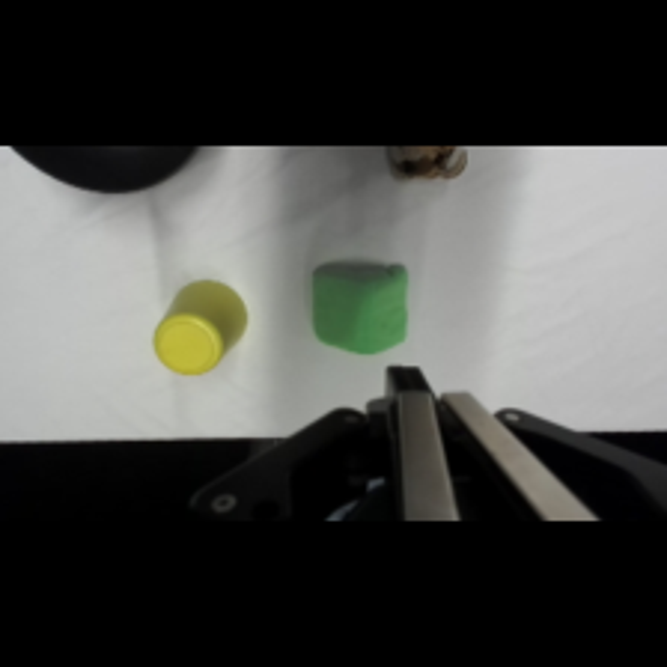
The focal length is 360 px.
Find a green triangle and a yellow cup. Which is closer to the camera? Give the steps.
Green triangle: pixel (358, 305), depth ≈ 35.1 cm
Yellow cup: pixel (198, 329), depth ≈ 30.8 cm
Comparison: 30.8 < 35.1
Answer: yellow cup
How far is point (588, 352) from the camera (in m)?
0.435
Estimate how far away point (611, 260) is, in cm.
39.4
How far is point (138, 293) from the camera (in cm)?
37.1
